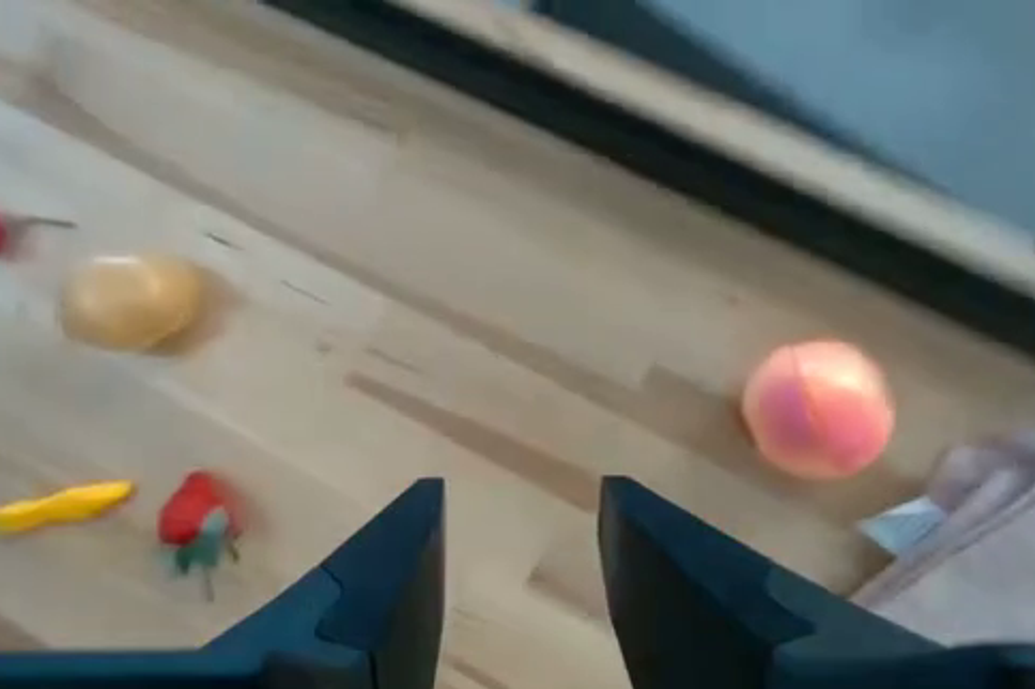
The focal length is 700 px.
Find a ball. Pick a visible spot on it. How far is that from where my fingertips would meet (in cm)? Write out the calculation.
Where the fingertips would meet: at (529, 507), depth ≈ 10.9 cm
Ball: at (815, 407), depth ≈ 25.4 cm
Forward = object depth − fingertip depth = 25.4 − 10.9 = 14.5 cm
Right of the fingertips ≈ 12.0 cm
Down from the fingertips ≈ -1.2 cm
Straight-line distance = √(forward² + right² + down²) = √(14.5² + 12.0² + (-1.2)²) = 18.9 cm
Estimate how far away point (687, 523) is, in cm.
8.7
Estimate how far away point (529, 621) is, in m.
0.31
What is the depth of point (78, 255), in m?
0.34
